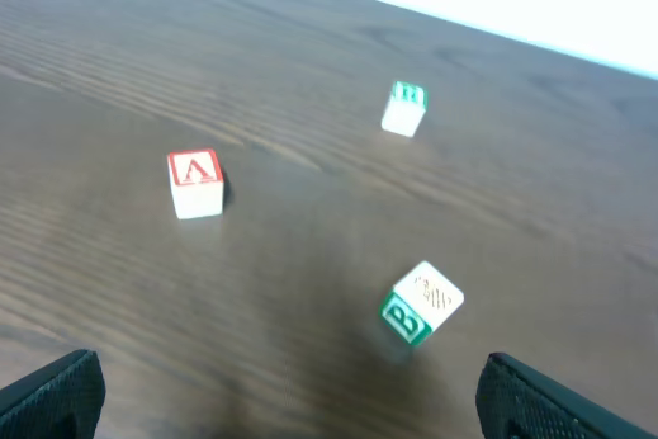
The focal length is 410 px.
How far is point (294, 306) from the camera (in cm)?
24.5
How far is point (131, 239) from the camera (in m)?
0.257
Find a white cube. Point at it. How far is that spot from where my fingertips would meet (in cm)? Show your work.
Where the fingertips would meet: pixel (282, 374), depth ≈ 9.5 cm
White cube: pixel (406, 107), depth ≈ 34.3 cm
Forward = object depth - fingertip depth = 34.3 - 9.5 = 24.8 cm
Right of the fingertips ≈ 10.0 cm
Down from the fingertips ≈ -13.5 cm
Total distance = √(forward² + right² + down²) = √(24.8² + 10.0² + (-13.5)²) = 30.0 cm
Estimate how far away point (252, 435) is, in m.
0.199
